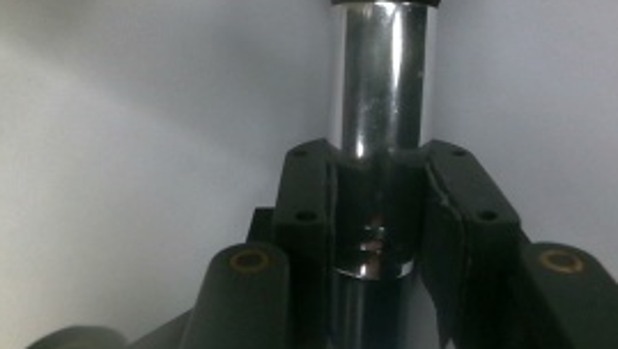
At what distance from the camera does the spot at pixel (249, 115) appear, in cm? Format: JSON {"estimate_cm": 11.1}
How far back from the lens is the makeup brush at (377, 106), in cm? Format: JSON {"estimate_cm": 8.0}
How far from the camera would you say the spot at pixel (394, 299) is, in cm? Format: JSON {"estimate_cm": 8.6}
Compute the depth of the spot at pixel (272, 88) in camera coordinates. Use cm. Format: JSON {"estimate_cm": 10.9}
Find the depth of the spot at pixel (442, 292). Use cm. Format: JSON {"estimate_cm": 7.8}
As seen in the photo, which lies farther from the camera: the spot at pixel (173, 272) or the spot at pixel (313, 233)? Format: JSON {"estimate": "spot at pixel (173, 272)"}
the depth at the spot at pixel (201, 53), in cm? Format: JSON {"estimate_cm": 10.9}
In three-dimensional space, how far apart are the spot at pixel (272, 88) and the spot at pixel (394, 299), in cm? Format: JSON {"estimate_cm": 5.2}
